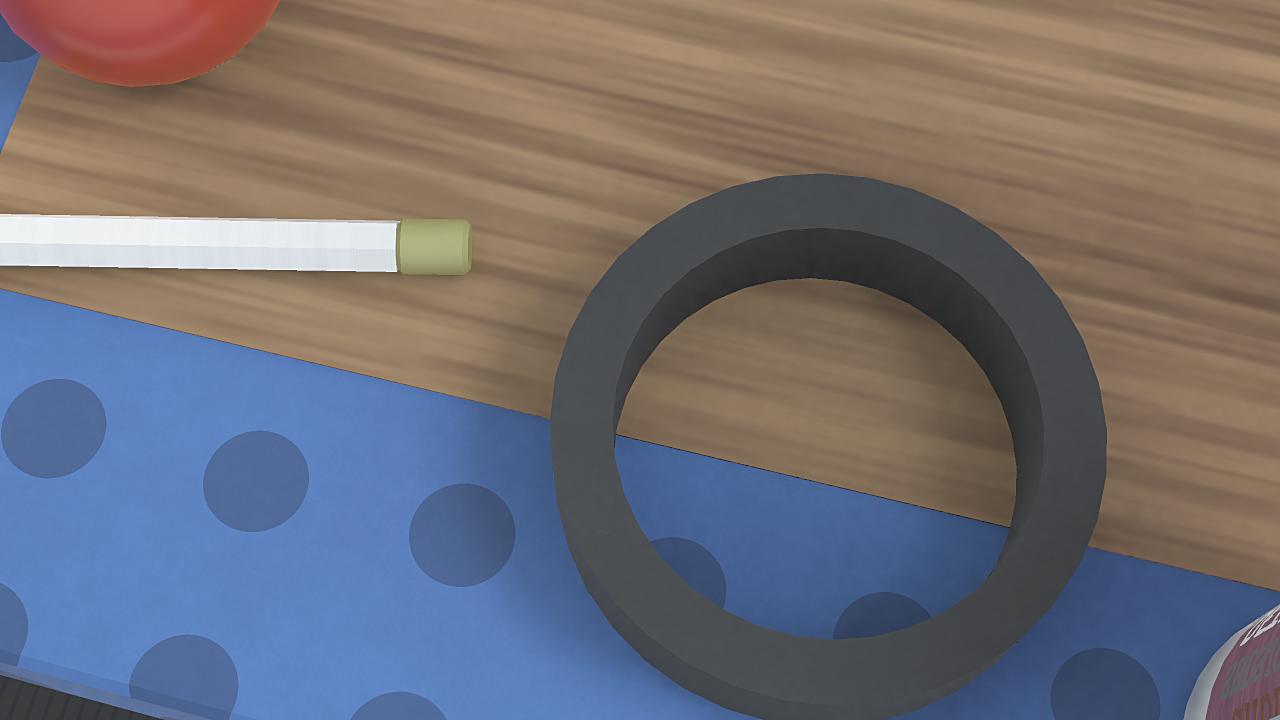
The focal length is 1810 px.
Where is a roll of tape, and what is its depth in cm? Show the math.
Position in the image: (905, 267)
Endpoints: (551, 446), (1106, 446)
Span in pixels = 1106 - 551 = 555 px
Actual span: about 9.7 cm
Distance = focal length * actual span / span in pixels = 1810 * 9.7 / 555 = 31.6 cm
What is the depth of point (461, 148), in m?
0.363
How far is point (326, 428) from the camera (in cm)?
34.4
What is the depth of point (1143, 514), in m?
0.339
